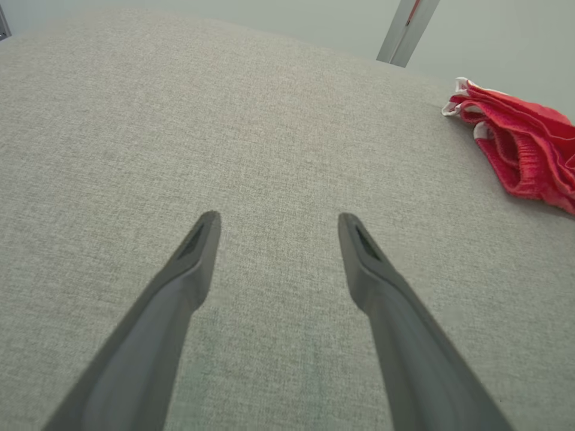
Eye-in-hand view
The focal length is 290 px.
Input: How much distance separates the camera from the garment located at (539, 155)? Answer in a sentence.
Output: As far as I can tell, the garment located at (539, 155) is 21.9 cm from the camera.
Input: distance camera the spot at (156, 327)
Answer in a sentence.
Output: As far as I can tell, the spot at (156, 327) is 6.4 cm from the camera.
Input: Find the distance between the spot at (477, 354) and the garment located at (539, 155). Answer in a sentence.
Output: A string stretched from the spot at (477, 354) to the garment located at (539, 155) would measure 15.7 cm.
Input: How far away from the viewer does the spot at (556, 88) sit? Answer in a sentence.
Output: Measured from the camera, the spot at (556, 88) is 70.7 cm away.
